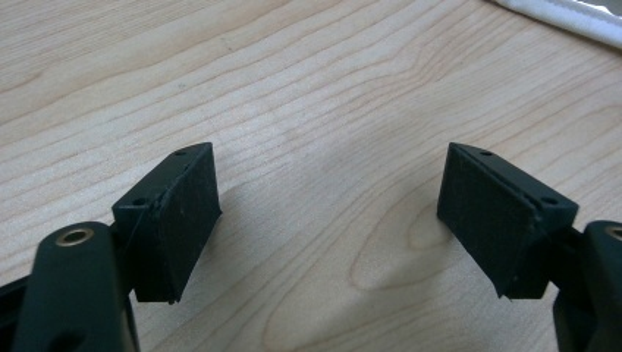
In this image, the depth of the spot at pixel (493, 165) is roughly 7.4 cm.
In this image, the depth of the spot at pixel (468, 140) is roughly 11.3 cm.
In this image, the depth of the spot at pixel (348, 317) is roughly 8.8 cm.
